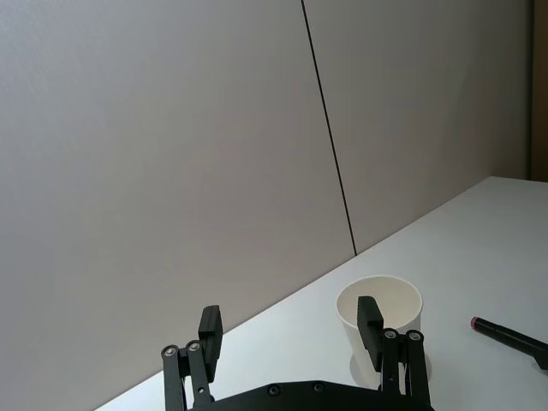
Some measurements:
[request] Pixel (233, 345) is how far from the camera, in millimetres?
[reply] approx. 506 mm
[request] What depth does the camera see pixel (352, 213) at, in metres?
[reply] approx. 0.616 m
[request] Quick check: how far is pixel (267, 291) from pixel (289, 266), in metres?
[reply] approx. 0.055 m
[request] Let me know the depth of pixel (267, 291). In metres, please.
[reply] approx. 0.562 m
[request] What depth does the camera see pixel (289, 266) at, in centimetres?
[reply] approx. 57.3 cm
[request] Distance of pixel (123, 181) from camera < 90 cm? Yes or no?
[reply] yes
